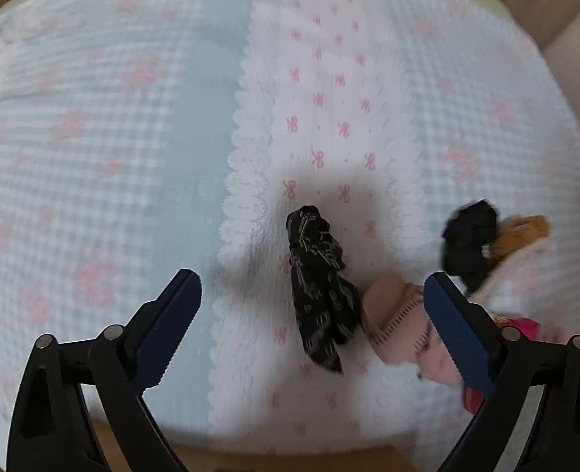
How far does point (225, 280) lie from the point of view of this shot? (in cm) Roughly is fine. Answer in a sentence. From where the picture was taken, point (225, 280) is about 23 cm away.
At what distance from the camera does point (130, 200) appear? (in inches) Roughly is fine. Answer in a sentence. Point (130, 200) is at a depth of 9 in.
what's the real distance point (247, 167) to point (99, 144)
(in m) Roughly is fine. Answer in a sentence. Point (99, 144) lies at a distance from point (247, 167) of about 0.16 m.
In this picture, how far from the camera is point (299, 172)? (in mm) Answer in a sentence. Point (299, 172) is at a depth of 247 mm.
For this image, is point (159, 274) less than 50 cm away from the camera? Yes.
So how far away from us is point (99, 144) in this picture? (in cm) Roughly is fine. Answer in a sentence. The z-distance from the camera to point (99, 144) is 24 cm.
